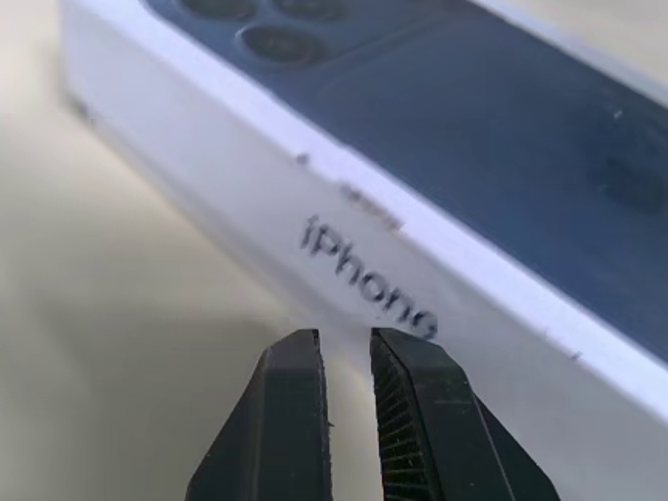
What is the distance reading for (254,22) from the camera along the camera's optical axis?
0.14 m

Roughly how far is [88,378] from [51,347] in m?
0.01

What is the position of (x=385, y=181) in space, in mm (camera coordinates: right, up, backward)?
(9, 12, -108)

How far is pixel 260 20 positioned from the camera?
0.14 metres

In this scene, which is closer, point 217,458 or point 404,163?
point 217,458

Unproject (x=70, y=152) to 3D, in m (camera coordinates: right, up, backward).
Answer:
(-0.067, 0.025, -0.152)

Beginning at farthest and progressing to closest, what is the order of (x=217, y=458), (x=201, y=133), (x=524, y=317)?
(x=201, y=133), (x=524, y=317), (x=217, y=458)

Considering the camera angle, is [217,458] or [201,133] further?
[201,133]

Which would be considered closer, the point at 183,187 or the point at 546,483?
the point at 546,483

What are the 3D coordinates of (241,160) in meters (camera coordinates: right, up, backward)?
(-0.018, 0.018, -0.120)

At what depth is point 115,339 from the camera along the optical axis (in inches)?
4.82

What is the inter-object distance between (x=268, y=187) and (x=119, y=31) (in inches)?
1.82

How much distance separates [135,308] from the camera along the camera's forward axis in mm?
128

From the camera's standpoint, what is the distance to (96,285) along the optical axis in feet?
0.42

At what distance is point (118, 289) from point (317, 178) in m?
0.05

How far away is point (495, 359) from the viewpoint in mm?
97

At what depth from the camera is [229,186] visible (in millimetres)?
127

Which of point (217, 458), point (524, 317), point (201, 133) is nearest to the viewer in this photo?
point (217, 458)

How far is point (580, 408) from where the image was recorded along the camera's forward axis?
0.09 metres

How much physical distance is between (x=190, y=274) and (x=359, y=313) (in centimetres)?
4.3

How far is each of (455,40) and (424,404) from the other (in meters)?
0.10

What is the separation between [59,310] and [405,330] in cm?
7.2

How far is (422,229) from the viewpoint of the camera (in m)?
0.10
